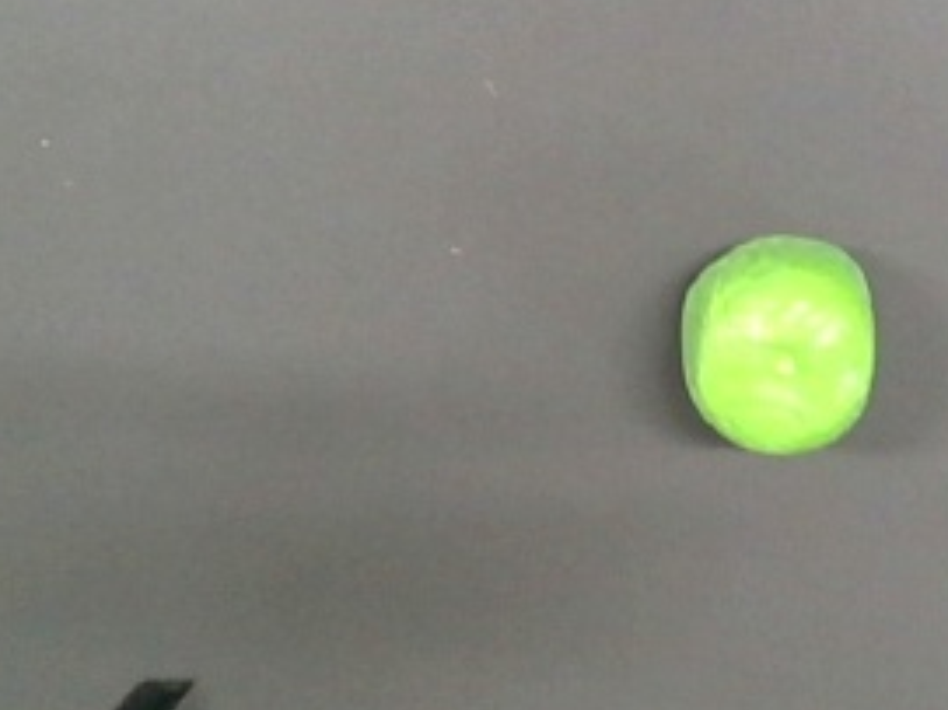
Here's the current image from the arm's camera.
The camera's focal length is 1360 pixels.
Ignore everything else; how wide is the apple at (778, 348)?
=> That'd be about 2.6 inches.
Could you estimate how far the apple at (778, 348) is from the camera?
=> Looks like 17.6 inches.
